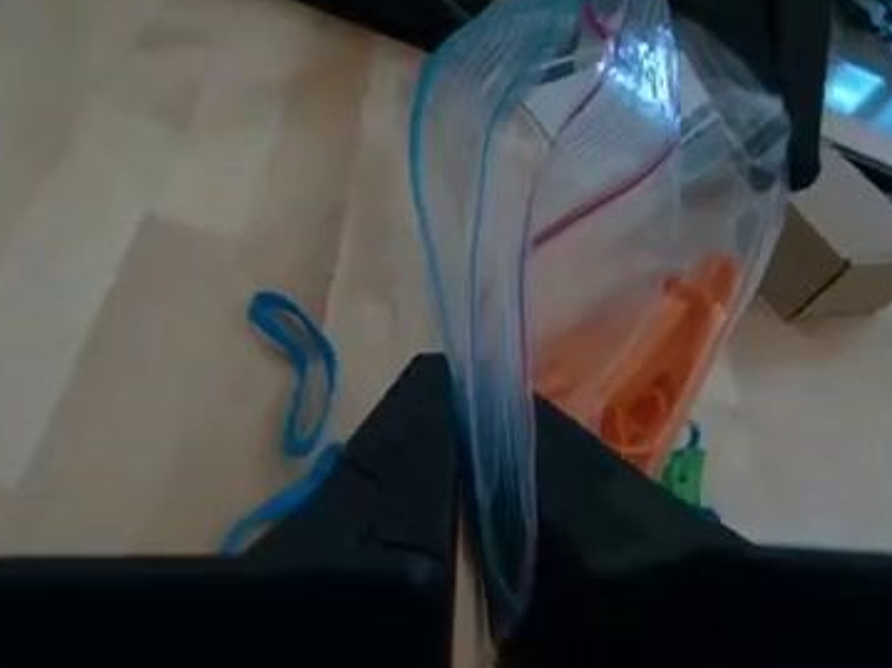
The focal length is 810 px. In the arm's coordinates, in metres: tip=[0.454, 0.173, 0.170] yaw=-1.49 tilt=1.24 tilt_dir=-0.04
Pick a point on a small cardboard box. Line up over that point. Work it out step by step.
Small cardboard box: pixel (851, 259)
Where the gripper would land: below the picture
Offset right in the picture: about 0.304 m
Offset up in the picture: about 0.260 m
Picture right, in the arm's axes = (cos(yaw), sin(yaw)) = (cos(-1.49), sin(-1.49)) = (0.081, -0.997)
Picture up, in the arm's axes = (-sin(yaw), cos(yaw)) = (0.997, 0.081)
Move = offset right * picture right + offset up * picture up = 0.304 * (0.081, -0.997) + 0.260 * (0.997, 0.081) = (0.284, -0.282) m
New position = tip + move = (0.454, 0.173) + (0.284, -0.282) = (0.738, -0.109) m
Distance to move = sqrt(0.284^2 + (-0.282)^2) = 0.400 m
Lined up before the move (within 0.02 m)? 0.400 >= 0.02, so no
